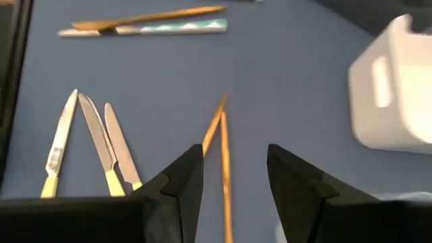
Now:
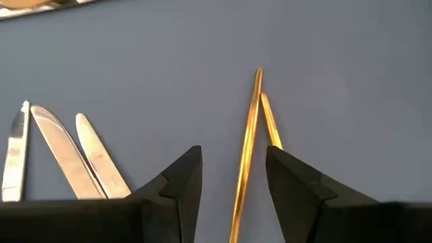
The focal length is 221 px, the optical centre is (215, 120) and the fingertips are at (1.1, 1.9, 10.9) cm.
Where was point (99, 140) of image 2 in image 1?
[119, 125]
